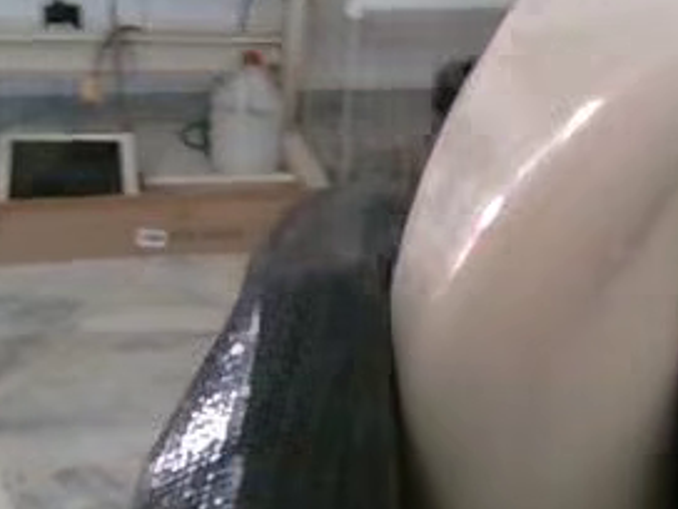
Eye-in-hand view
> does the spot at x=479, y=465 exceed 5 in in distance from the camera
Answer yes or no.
no
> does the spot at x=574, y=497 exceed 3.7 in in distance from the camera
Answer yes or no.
no
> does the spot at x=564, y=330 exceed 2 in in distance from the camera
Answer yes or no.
yes
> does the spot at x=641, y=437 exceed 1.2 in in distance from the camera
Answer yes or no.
yes
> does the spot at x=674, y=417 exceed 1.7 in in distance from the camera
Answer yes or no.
yes
